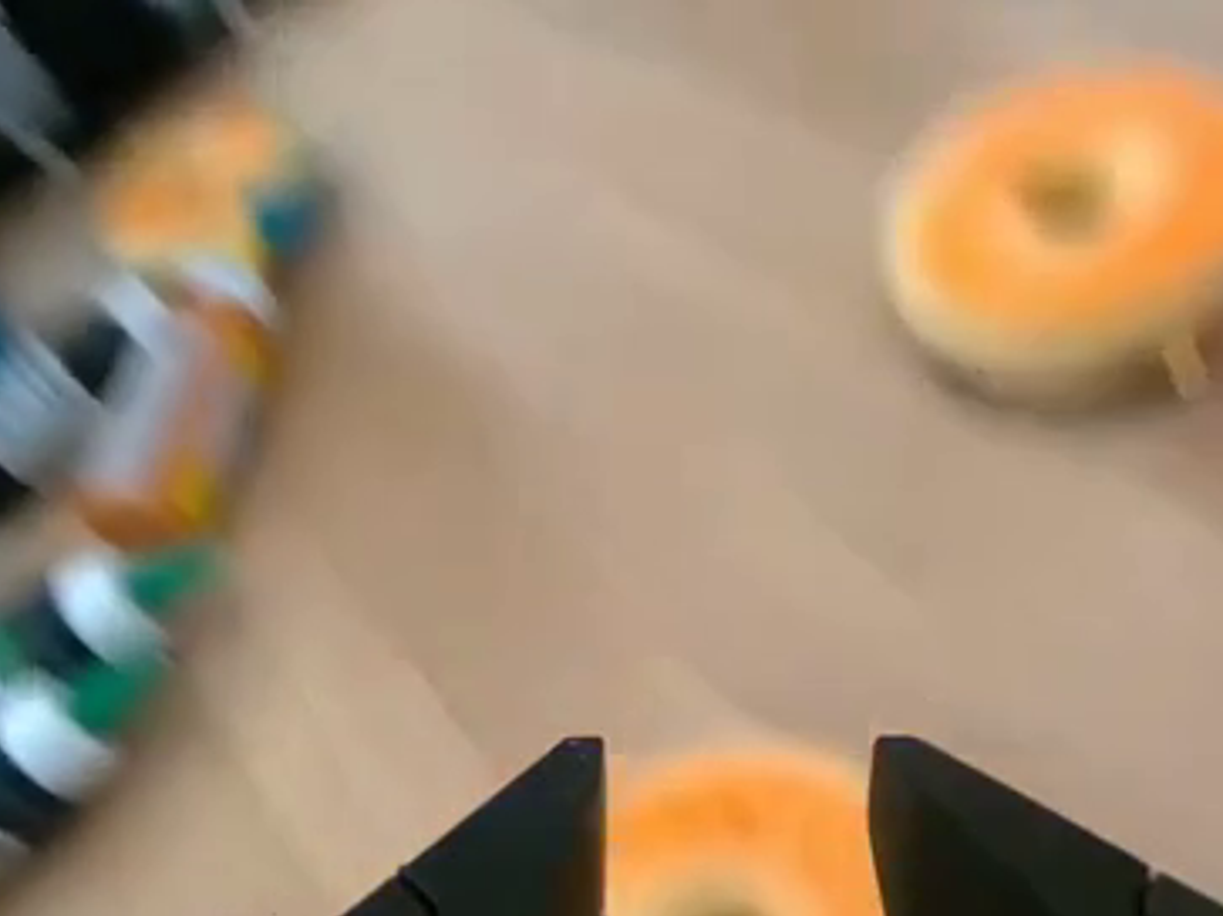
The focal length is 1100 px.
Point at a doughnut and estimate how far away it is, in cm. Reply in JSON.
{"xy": [1083, 200], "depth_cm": 23.5}
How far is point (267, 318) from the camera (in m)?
0.353
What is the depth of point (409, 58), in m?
0.424
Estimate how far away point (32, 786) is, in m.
0.267
